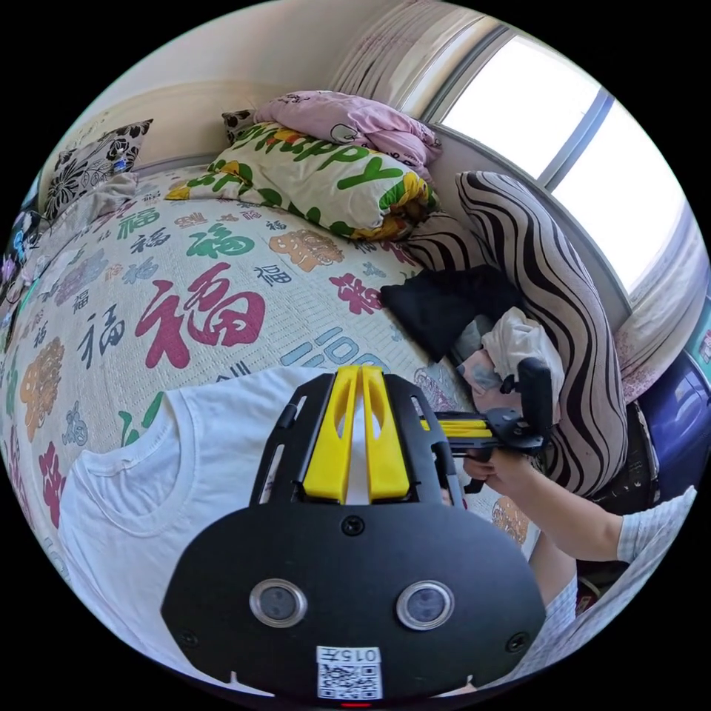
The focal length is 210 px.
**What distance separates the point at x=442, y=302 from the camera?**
45.1 centimetres.

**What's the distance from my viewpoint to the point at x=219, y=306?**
28.2 centimetres.

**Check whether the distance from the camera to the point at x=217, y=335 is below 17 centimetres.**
No.

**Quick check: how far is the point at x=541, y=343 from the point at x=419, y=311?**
27.0 centimetres.

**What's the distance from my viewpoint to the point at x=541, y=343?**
31.5 centimetres.

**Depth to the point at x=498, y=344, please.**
37.1 centimetres.

